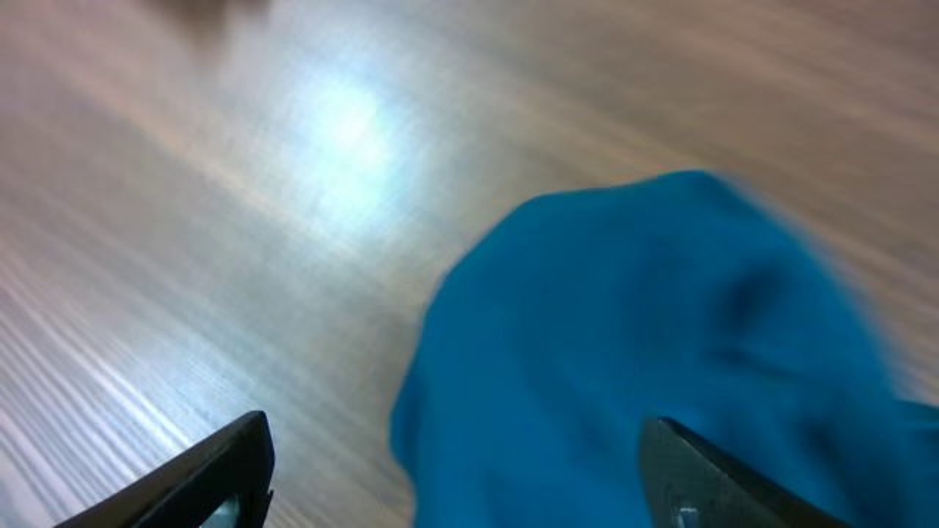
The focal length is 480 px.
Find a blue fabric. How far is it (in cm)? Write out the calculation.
Location: (637, 305)
Edge pixels: (416, 350), (879, 348)
Apparent size = sqrt((879 - 416)**2 + (350 - 348)**2) = 463 px
Physical size ~ 22.5 cm
Distance from the camera = focal length * physical size / apparent size = 480 * 22.5 / 463 = 23.3 cm
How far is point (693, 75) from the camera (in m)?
0.25
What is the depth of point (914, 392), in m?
0.22
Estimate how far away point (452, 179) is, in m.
0.27
